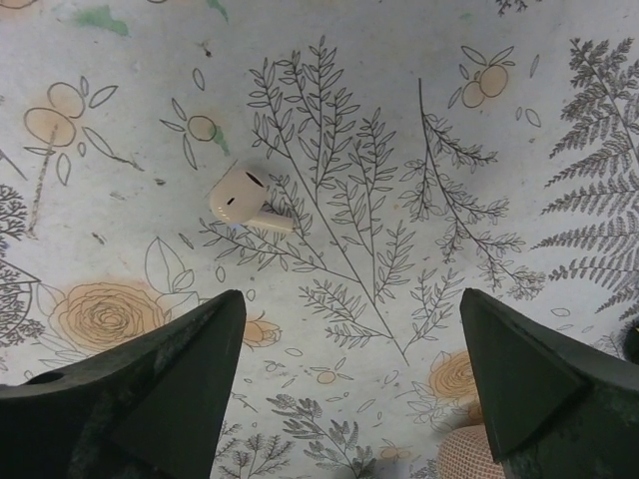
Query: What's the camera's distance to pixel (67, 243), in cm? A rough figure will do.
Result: 15
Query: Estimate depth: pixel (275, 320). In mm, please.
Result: 185
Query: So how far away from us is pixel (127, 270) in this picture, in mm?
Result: 162
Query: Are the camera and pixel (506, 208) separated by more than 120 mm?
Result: Yes.
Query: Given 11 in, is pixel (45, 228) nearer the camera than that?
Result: Yes.
